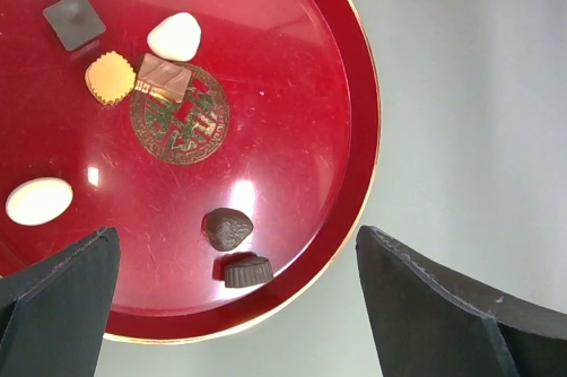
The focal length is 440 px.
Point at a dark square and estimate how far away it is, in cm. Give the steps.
Pixel: (73, 19)
Edges: (61, 0), (87, 41)
Size in pixels = √((87 − 61)² + (41 − 0)²) = 49 px
Actual size ≈ 2.7 cm
Distance from the camera = focal length × actual size / size in pixels = 440 × 2.7 / 49 = 24.2 cm
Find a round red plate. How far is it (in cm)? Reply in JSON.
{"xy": [275, 138], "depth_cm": 33.1}
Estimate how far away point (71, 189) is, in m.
0.28
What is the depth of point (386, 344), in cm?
11.7
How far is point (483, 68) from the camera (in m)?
0.41
